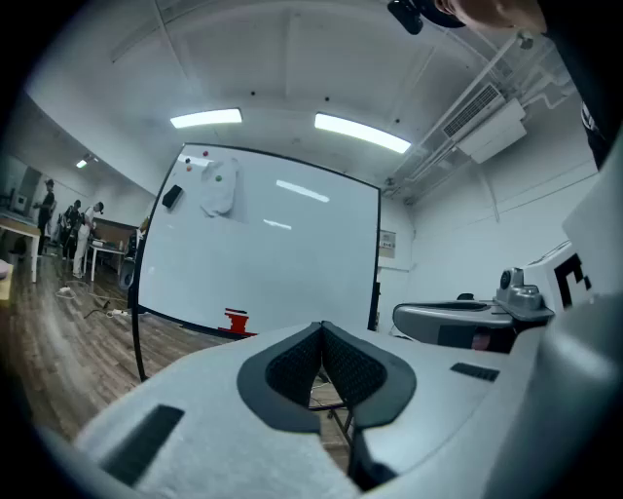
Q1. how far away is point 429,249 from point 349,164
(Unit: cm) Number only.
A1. 238.9

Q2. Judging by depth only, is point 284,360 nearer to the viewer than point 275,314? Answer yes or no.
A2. Yes.

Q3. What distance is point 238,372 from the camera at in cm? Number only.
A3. 4.7

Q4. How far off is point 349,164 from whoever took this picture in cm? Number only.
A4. 261.4

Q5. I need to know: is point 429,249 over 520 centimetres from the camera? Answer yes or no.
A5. No.

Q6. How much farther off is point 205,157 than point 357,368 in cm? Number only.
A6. 54.0

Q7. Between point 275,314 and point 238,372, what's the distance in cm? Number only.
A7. 63.6

